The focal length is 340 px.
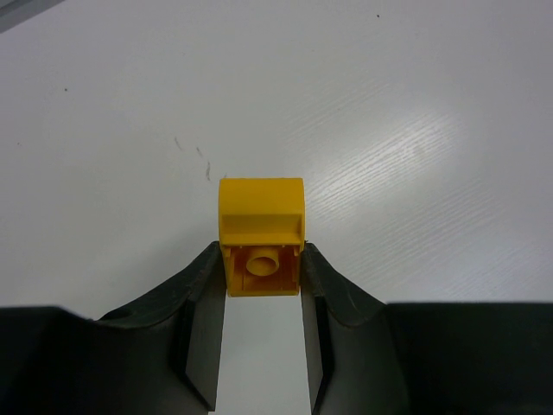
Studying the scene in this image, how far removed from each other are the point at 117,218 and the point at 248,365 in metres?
0.185

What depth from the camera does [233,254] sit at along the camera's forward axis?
5.30 inches

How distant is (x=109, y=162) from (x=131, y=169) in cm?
2.2

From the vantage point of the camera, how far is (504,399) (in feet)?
0.094

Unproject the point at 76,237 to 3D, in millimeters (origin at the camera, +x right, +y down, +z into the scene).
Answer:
(-191, 28, 316)

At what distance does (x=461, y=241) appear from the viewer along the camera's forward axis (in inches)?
12.77

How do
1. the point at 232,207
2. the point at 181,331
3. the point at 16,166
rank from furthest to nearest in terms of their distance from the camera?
the point at 16,166, the point at 232,207, the point at 181,331

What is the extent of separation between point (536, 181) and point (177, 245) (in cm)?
35.2

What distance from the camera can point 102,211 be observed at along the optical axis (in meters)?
0.317

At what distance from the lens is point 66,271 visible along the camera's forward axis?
1.032ft

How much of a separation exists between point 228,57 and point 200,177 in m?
0.119

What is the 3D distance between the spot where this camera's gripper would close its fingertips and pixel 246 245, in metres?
0.021

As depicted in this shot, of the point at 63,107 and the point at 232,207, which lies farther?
the point at 63,107

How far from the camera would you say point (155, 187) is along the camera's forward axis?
319 mm

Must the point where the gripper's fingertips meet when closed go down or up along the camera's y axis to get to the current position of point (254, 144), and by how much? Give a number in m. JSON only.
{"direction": "up", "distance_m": 0.078}

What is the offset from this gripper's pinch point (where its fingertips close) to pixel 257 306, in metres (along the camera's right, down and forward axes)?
(-0.014, 0.074, 0.169)

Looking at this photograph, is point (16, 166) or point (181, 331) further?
point (16, 166)

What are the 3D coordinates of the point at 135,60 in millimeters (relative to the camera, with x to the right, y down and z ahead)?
(-139, -142, 323)

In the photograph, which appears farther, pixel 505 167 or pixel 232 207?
pixel 505 167

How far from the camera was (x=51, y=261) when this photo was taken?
31.4 centimetres

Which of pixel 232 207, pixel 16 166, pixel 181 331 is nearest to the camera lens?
pixel 181 331

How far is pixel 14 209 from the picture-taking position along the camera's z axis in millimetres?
315

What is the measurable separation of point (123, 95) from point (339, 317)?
0.329 m

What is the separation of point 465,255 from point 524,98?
166 mm

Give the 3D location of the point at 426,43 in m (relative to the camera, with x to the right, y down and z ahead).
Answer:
(0.144, -0.161, 0.330)

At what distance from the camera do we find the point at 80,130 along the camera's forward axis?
319mm

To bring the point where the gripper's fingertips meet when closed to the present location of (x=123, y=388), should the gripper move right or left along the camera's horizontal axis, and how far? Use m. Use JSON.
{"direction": "left", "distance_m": 0.019}
